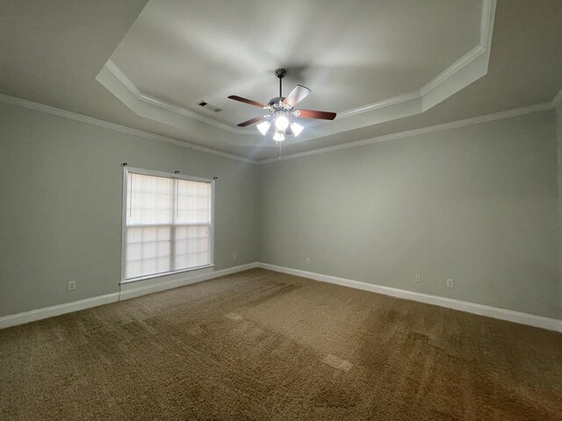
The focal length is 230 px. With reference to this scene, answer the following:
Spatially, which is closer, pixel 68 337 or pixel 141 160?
pixel 68 337

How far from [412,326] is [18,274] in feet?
16.0

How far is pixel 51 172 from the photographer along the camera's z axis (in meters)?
3.01

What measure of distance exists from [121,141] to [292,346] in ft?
12.7

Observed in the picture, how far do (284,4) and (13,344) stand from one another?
4.16 metres

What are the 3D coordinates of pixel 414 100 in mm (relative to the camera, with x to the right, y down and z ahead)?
(1875, -1543, 3180)

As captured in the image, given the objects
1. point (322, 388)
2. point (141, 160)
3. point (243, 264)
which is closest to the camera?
point (322, 388)

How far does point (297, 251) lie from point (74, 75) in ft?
14.5

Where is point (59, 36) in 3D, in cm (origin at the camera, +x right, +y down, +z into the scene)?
(-176, -139, 181)

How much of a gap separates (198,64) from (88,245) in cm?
295

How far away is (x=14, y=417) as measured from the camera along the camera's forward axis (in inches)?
60.1

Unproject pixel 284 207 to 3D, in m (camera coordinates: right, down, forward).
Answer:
(0.09, -0.07, 5.39)

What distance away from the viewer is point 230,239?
5.25 m

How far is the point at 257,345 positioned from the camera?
2387 millimetres

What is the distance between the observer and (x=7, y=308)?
106 inches

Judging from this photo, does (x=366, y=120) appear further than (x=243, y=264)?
No

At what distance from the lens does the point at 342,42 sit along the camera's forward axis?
7.22ft

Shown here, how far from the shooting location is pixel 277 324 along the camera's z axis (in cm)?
285

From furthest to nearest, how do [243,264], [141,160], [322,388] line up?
[243,264] > [141,160] > [322,388]

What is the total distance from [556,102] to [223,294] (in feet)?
17.1

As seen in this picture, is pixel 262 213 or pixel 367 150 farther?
pixel 262 213

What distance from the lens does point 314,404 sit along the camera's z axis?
1638mm

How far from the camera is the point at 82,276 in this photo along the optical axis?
325cm
